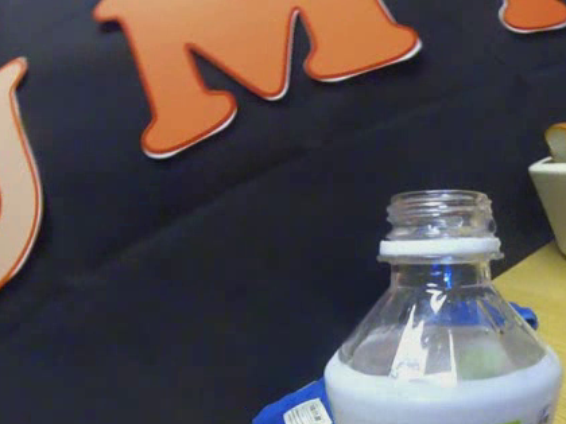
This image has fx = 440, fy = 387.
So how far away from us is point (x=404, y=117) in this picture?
Looks like 532 mm.
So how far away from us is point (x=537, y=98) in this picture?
Looks like 553 mm.
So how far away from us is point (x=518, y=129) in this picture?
Looks like 549 mm.
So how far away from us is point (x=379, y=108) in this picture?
Looks like 529 mm.
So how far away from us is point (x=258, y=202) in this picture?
Looks like 529 mm.
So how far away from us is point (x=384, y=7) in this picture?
Looks like 533 mm.
